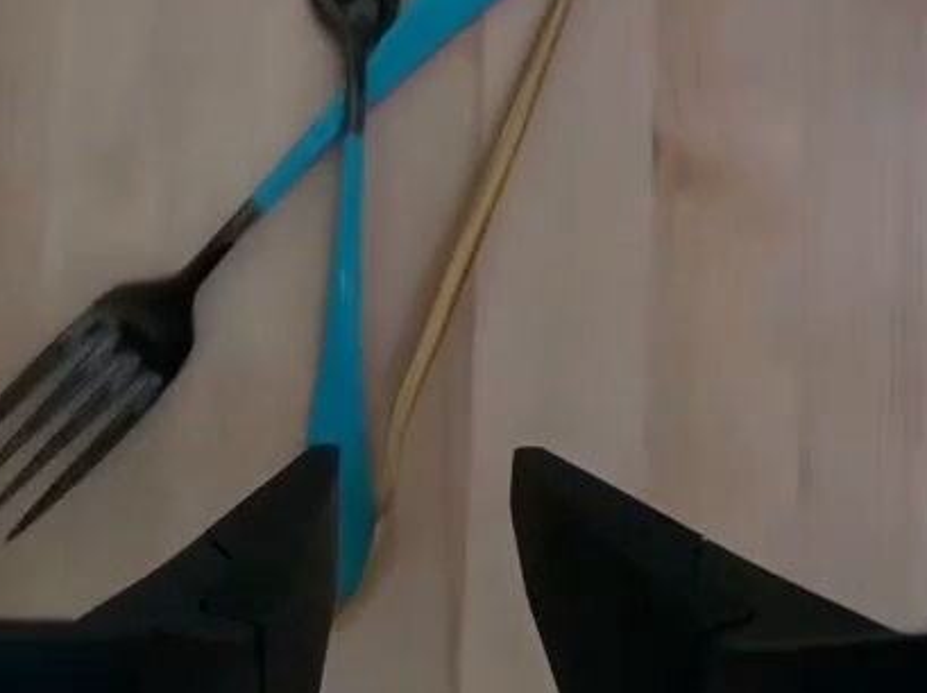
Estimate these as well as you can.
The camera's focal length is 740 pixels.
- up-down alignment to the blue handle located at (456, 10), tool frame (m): 0.073 up
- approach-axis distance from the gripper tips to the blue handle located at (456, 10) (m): 0.089
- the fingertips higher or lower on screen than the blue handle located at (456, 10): lower
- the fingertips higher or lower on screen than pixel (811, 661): higher
